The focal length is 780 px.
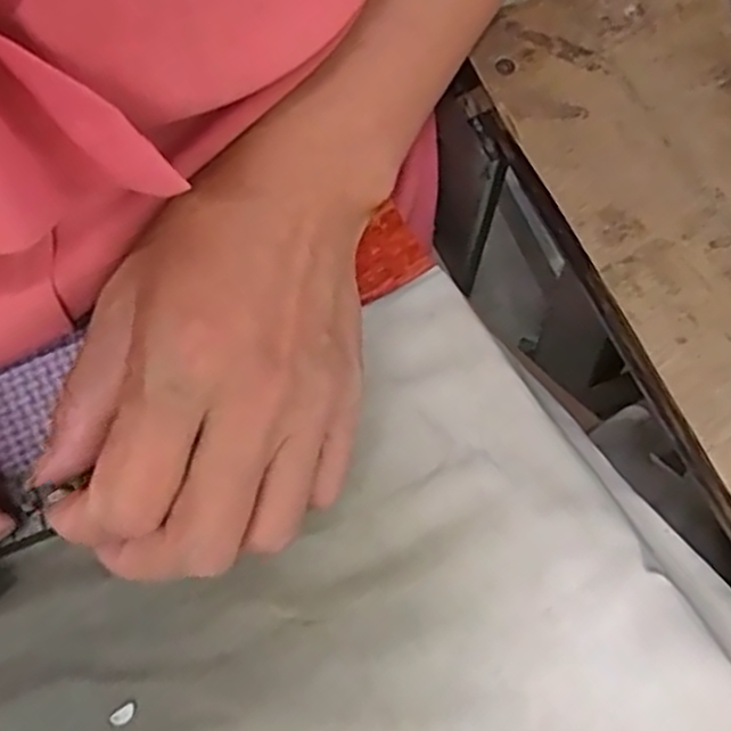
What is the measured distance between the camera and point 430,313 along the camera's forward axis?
0.28 m

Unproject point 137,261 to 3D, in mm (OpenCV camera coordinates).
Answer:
(-62, -30, 222)

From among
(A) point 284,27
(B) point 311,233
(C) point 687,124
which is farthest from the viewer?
(C) point 687,124

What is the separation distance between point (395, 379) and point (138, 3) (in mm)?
141

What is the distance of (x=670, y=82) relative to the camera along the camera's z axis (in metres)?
0.28

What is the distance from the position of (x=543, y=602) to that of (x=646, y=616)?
0.03m

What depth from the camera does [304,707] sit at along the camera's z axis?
9.02 inches

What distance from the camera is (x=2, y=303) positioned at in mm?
241

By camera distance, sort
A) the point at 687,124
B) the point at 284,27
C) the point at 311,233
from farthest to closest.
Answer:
the point at 687,124 → the point at 311,233 → the point at 284,27

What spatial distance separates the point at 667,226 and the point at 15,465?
0.22 metres

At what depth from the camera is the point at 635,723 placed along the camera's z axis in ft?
0.75

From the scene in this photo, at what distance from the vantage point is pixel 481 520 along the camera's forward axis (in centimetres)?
24.7

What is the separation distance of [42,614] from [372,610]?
9.2cm

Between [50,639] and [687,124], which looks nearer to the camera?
[50,639]

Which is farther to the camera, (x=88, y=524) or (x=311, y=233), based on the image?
(x=311, y=233)

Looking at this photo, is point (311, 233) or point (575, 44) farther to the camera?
point (575, 44)

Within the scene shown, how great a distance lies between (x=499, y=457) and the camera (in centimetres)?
26.0

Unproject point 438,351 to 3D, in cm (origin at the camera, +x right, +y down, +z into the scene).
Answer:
(2.7, -0.6, 27.2)

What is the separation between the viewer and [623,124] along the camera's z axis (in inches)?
10.66

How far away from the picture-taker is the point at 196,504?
0.20m

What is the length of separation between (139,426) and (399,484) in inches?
3.47

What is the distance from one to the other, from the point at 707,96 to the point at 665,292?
0.297 ft

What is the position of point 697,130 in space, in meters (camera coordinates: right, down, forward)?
(0.125, -0.088, 0.270)
